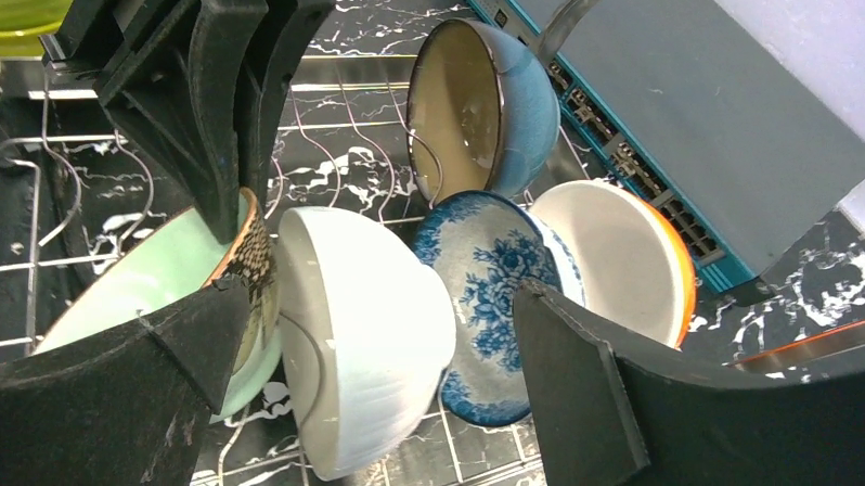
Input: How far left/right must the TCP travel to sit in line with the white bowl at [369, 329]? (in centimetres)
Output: Left: 0.6 centimetres.
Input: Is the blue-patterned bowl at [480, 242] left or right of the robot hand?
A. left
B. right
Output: B
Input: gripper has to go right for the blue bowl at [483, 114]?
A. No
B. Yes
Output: B
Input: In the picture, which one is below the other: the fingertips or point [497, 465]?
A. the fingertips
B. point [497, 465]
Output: B
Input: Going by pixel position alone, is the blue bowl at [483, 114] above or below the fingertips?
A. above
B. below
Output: A
